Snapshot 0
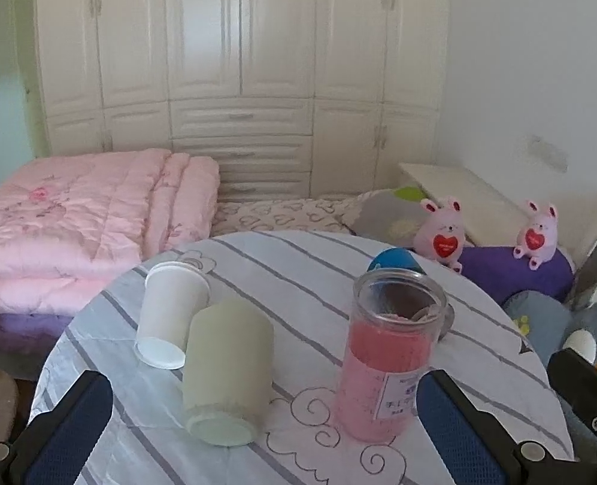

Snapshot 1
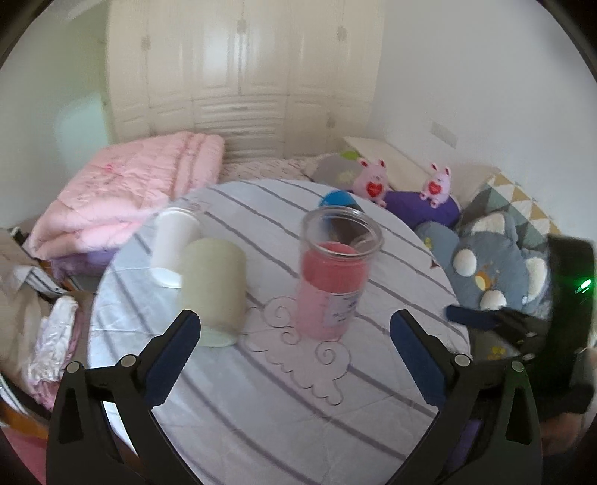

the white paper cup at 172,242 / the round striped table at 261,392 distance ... 0.7ft
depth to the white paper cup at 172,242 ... 0.8ft
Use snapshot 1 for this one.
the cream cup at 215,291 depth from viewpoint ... 0.7ft
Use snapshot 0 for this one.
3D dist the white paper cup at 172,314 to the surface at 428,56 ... 6.8ft
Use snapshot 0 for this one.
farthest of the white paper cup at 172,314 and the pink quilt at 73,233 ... the pink quilt
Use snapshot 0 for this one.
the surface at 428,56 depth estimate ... 6.0ft
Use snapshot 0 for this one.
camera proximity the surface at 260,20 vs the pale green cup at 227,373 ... the pale green cup at 227,373
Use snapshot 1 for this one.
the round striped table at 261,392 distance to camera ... 0.6ft
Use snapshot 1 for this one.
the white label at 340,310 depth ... 0.7ft
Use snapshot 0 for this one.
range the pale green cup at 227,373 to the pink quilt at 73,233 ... 2.7ft
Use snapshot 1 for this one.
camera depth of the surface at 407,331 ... 0.3ft
